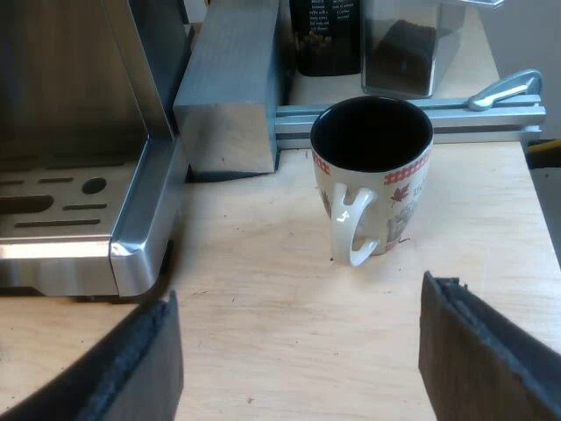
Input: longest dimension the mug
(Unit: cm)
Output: 11 centimeters
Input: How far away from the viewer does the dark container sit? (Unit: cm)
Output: 56 centimeters
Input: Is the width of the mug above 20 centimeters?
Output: no
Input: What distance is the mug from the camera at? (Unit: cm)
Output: 36 centimeters
